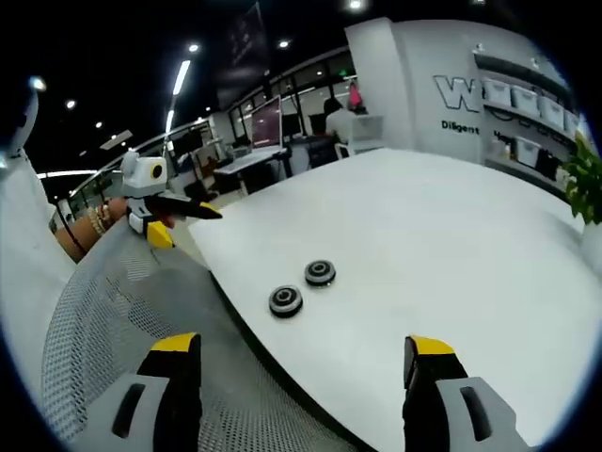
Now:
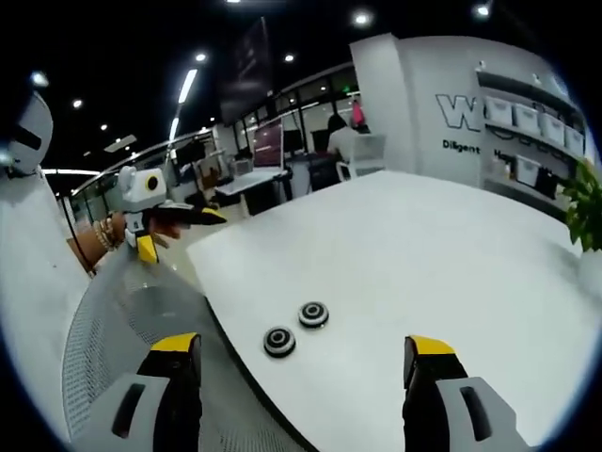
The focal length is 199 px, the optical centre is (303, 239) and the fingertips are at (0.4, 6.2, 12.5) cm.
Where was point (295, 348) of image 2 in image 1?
[302, 306]
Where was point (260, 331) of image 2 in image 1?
[265, 293]
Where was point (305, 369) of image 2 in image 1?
[312, 332]
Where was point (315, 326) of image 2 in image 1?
[322, 284]
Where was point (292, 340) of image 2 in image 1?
[298, 298]
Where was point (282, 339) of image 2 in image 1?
[288, 297]
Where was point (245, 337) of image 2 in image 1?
[250, 301]
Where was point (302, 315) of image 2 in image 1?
[308, 274]
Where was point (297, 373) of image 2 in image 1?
[305, 337]
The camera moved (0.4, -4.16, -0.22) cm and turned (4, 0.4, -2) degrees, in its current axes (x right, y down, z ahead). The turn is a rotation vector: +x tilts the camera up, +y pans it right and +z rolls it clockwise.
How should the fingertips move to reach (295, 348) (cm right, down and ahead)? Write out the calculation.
Same point in image 1: (302, 306)
Lens distortion: too large to triangulate
Estimated depth ≈ 23.9 cm
Right of the camera ≈ -1.1 cm
Down from the camera ≈ 14.6 cm
Offset = (right, down, depth) - fingertips = (-1.1, 14.6, 23.9) - (0.4, 6.2, 12.5) = (-1.5, 8.4, 11.4) cm
Between the fingers? no
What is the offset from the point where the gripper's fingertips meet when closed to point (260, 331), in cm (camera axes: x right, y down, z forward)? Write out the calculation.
Same point in image 1: (265, 293)
Lens distortion: too large to triangulate
Estimated depth ≈ 27.0 cm
Right of the camera ≈ -6.5 cm
Down from the camera ≈ 13.8 cm
Offset = (right, down, depth) - fingertips = (-6.5, 13.8, 27.0) - (0.4, 6.2, 12.5) = (-6.9, 7.6, 14.5) cm
Between the fingers? no
